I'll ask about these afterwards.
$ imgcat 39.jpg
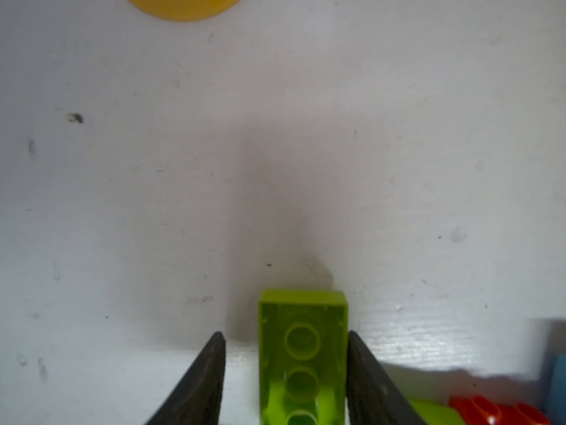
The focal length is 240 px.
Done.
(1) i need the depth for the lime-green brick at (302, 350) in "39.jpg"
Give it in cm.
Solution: 8.2cm
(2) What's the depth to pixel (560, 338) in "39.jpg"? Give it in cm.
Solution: 9.1cm
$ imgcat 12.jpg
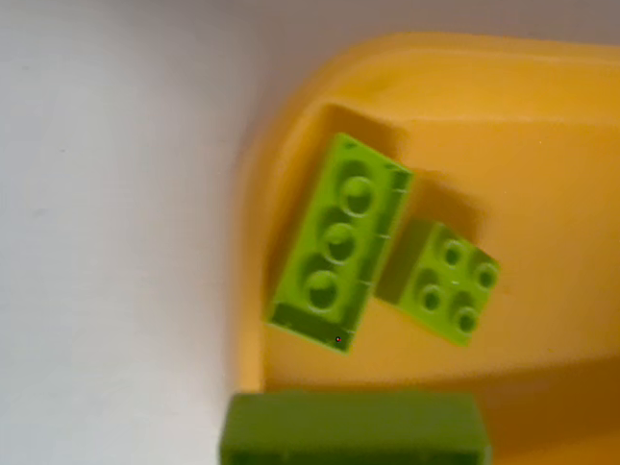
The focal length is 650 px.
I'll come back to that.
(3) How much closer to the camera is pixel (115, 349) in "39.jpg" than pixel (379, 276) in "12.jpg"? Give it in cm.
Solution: 12.2cm
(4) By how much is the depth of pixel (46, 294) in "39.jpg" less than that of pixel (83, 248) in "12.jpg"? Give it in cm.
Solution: 9.8cm
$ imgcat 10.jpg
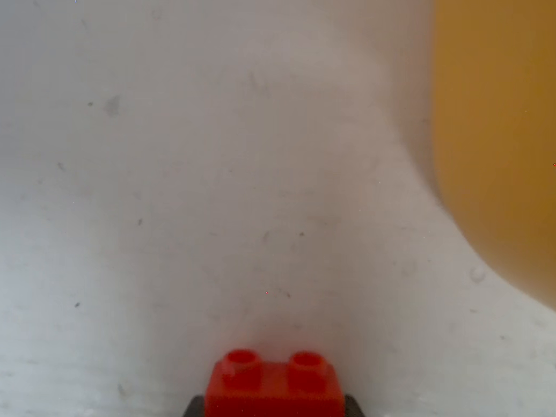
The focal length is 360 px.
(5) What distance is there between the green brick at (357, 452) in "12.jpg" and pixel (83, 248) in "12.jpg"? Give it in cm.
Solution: 15.3cm
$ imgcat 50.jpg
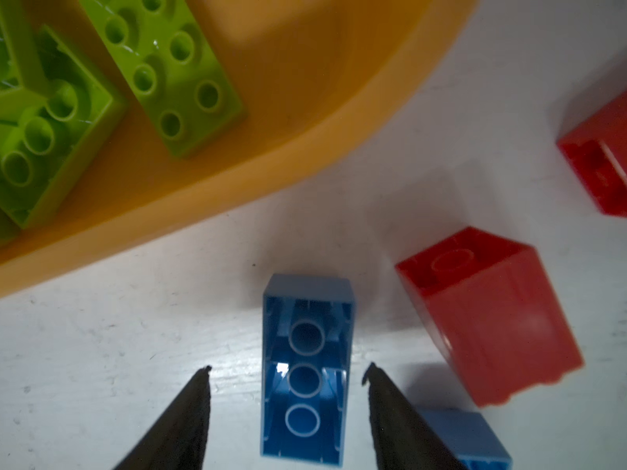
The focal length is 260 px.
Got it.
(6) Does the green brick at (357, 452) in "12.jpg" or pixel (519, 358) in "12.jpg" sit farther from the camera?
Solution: Pixel (519, 358) in "12.jpg"
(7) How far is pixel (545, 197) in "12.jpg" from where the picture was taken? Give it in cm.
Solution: 25.7cm
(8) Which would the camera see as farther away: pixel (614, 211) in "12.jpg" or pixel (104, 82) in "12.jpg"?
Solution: Pixel (614, 211) in "12.jpg"
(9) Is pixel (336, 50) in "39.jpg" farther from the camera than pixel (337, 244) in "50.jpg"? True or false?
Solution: False
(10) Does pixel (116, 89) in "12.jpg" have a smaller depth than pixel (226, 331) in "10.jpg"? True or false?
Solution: False
